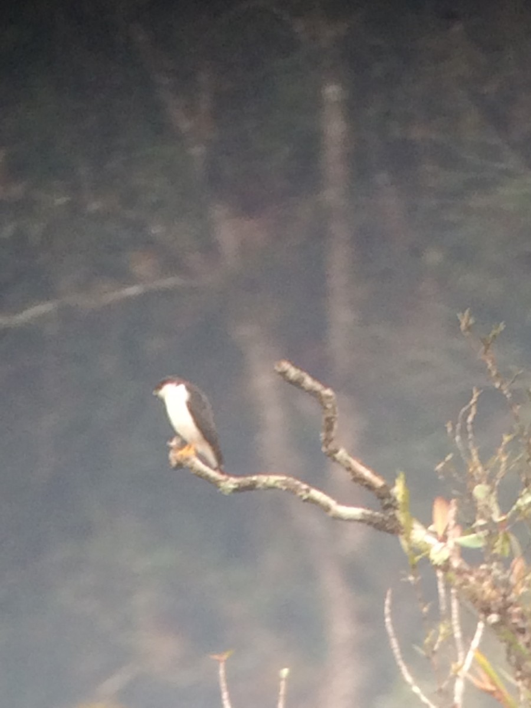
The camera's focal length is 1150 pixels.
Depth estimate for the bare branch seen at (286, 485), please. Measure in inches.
The depth is 151.8 inches.
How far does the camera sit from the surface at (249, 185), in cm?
Approximately 557.3 centimetres.
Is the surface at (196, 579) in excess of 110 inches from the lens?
yes
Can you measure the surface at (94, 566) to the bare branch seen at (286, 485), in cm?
roughly 194.9 centimetres
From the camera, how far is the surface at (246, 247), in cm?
Roughly 558.0 centimetres.
